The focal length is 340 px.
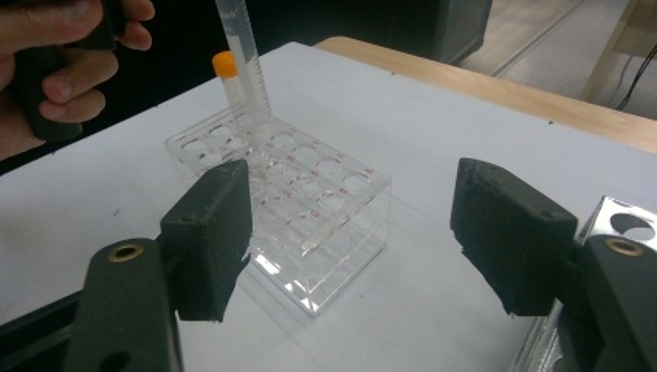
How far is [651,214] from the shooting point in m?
0.175

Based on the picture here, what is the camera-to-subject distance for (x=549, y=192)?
285 millimetres

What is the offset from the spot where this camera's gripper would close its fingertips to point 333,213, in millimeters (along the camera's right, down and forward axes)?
(-6, 9, 82)

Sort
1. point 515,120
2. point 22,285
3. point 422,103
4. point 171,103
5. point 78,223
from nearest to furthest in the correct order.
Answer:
1. point 22,285
2. point 78,223
3. point 515,120
4. point 422,103
5. point 171,103

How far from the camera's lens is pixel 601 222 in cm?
17.4

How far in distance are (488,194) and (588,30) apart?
288.2 cm

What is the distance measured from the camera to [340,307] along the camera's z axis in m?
0.227

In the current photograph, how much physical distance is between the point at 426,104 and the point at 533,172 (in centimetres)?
14.3

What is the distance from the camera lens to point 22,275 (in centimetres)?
26.1

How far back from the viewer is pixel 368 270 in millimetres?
246

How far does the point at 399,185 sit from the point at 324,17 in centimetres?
121.7

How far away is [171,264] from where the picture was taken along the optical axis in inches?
2.71

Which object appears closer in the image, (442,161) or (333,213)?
(333,213)

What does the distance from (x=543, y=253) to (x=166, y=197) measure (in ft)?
1.023

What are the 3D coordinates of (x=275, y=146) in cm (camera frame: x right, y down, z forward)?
(-3.9, -2.9, 24.6)

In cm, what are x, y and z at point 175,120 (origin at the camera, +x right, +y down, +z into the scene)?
(-18.6, -8.0, 41.0)

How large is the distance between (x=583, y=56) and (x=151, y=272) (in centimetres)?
252.8

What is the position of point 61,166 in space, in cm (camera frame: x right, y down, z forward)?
(-28.6, -2.1, 35.8)

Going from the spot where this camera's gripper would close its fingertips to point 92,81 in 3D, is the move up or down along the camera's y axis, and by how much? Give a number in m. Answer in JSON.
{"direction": "up", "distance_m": 0.068}

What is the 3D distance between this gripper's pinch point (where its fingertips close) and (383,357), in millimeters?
134

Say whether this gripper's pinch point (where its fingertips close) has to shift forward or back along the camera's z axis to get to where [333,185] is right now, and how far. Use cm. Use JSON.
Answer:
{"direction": "forward", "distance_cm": 10.0}

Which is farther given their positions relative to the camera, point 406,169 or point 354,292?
point 406,169

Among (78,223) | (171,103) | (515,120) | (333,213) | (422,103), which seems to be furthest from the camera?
(171,103)

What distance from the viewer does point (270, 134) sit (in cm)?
25.5

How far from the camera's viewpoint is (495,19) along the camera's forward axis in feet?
7.977

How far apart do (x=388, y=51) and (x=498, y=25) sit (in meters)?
2.275

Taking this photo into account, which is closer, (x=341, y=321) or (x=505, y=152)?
(x=341, y=321)
